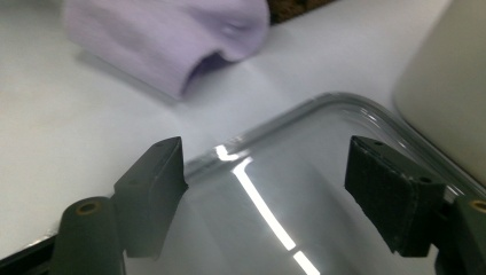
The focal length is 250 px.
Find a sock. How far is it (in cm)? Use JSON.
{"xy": [173, 34], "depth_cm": 13.2}
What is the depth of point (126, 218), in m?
0.06
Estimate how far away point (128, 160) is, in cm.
12.3
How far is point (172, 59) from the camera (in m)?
0.13
